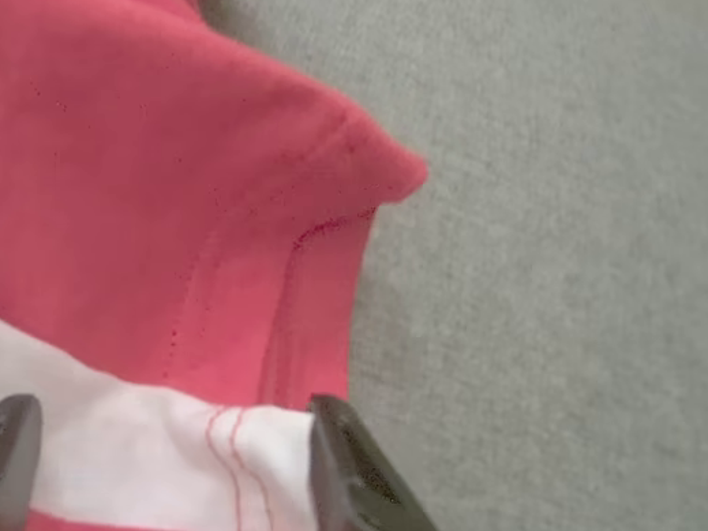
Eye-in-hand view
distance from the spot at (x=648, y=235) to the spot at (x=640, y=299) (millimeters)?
roughly 25 millimeters
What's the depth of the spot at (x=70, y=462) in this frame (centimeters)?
It's roughly 10.8 centimeters from the lens.
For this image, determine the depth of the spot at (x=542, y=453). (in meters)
I'd say 0.157 meters.
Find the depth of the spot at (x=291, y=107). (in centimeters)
12.6 centimeters, roughly.
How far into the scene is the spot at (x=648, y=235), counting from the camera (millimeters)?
Maybe 217 millimeters.
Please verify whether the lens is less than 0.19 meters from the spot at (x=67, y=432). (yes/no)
Yes
